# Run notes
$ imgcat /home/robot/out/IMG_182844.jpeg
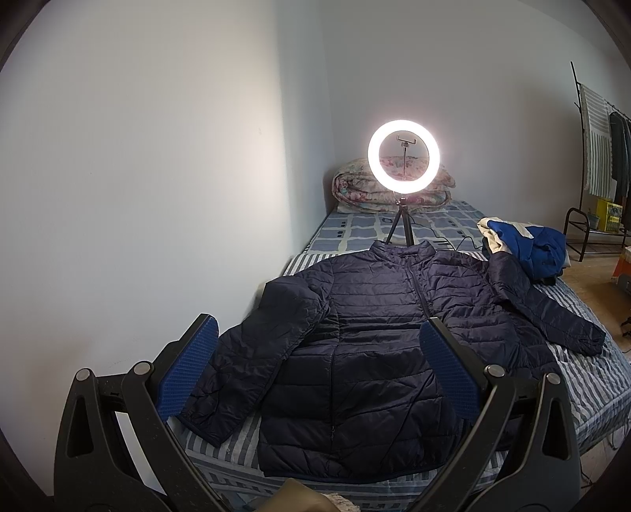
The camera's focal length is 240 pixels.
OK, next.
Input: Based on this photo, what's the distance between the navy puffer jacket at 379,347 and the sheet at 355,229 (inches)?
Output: 33.8 inches
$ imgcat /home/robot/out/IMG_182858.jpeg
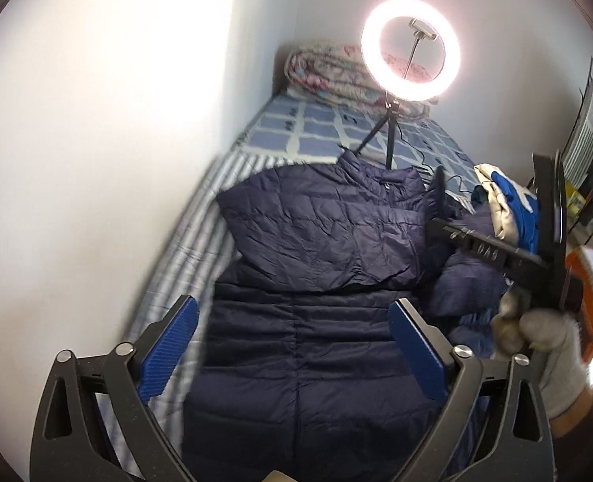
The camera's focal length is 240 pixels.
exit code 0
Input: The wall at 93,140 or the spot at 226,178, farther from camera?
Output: The spot at 226,178
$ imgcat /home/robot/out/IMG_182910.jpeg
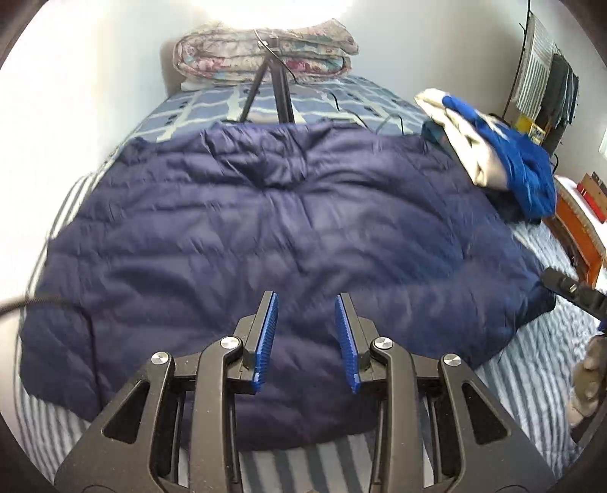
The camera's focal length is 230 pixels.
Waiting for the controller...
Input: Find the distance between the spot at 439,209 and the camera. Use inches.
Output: 9.7 inches
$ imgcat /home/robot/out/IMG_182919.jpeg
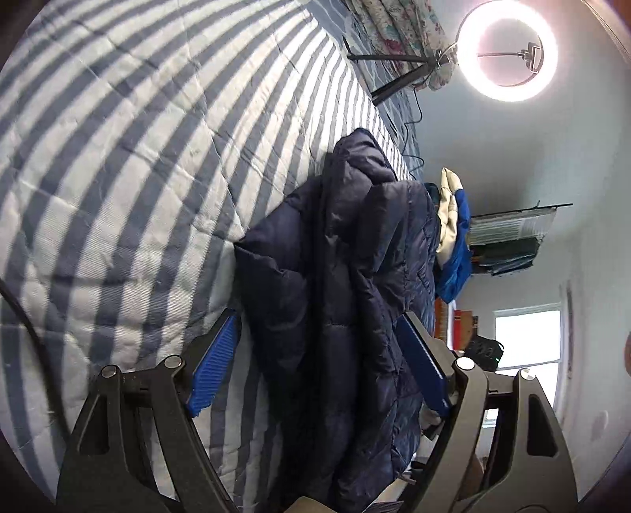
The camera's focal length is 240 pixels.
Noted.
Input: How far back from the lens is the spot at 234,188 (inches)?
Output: 5.7 inches
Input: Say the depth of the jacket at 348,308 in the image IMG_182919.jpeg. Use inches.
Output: 6.4 inches
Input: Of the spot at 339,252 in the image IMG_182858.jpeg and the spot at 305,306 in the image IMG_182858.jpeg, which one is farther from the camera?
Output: The spot at 339,252 in the image IMG_182858.jpeg
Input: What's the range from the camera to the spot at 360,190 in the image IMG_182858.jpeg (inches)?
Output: 19.4 inches
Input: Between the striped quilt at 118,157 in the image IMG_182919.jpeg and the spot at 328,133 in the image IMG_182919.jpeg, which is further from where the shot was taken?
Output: The spot at 328,133 in the image IMG_182919.jpeg
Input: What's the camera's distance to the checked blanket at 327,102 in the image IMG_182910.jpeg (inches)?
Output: 25.2 inches
